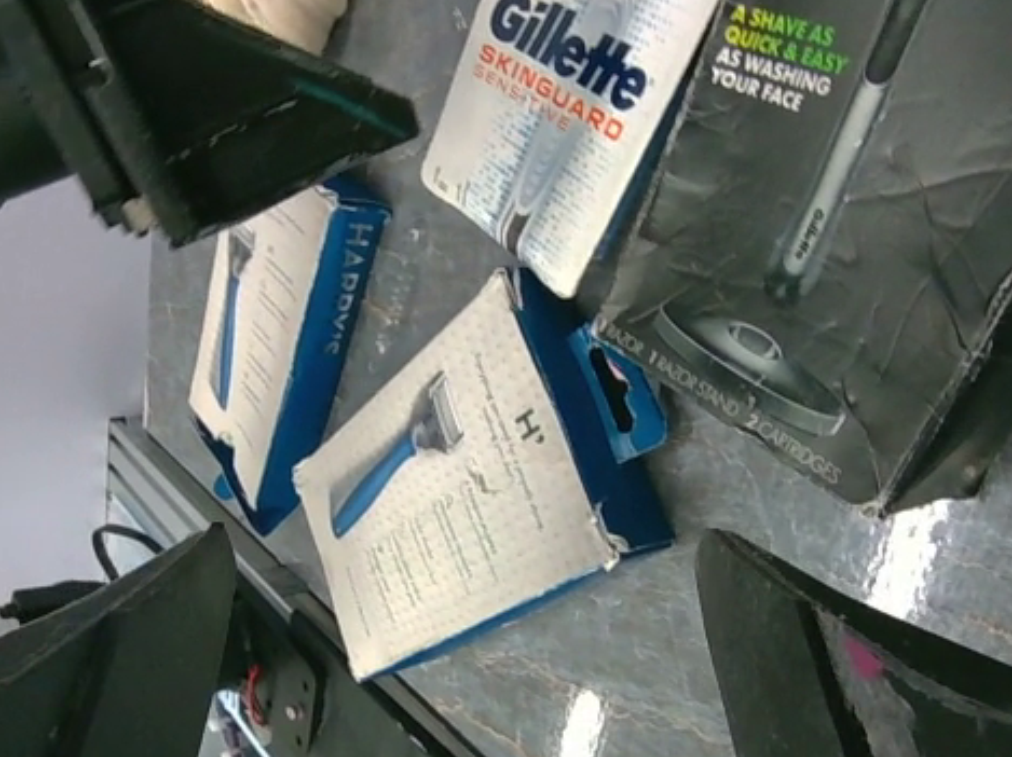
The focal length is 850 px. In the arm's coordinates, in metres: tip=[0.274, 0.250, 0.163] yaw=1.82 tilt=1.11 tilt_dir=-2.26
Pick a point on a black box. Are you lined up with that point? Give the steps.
Black box: pixel (913, 177)
Spot straight below the gripper: (862, 484)
Error right in the picture ≈ 0.035 m
Error up in the picture ≈ 0.074 m
Picture right, in the arm's axes = (cos(yaw), sin(yaw)) = (cos(1.82), sin(1.82)) = (-0.247, 0.969)
Picture up, in the arm's axes = (-sin(yaw), cos(yaw)) = (-0.969, -0.247)
Move = error right · picture right + error up · picture up = 0.035 · (-0.247, 0.969) + 0.074 · (-0.969, -0.247) = (-0.080, 0.016) m
New position = tip + move = (0.274, 0.250) + (-0.080, 0.016) = (0.194, 0.266) m
Distance to move = √((-0.080)² + 0.016²) = 0.082 m
Lined up (within 0.02 m)? 0.082 ≥ 0.02, so no
